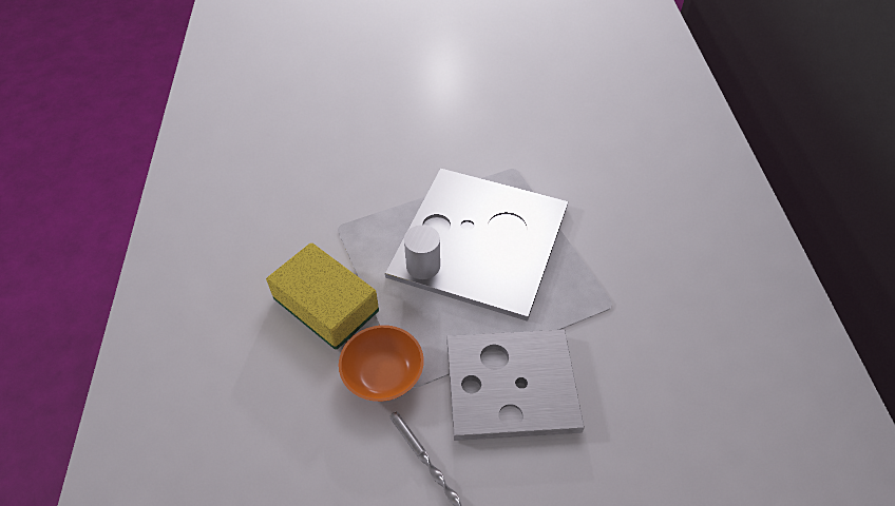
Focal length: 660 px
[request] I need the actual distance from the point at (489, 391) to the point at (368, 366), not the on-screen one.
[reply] Approximately 13 cm.
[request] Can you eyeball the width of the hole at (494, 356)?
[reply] Approximately 3 cm.
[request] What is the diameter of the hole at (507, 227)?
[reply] Approximately 5 cm.
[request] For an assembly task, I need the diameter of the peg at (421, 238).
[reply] Approximately 4 cm.
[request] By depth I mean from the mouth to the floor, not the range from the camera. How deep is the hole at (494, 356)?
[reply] Approximately 1 cm.
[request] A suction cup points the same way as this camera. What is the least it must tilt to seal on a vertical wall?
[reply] Approximately 52 degrees.
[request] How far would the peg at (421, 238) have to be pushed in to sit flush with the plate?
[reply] Approximately 5 cm.
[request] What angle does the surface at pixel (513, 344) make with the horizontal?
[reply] Approximately 0 degrees.
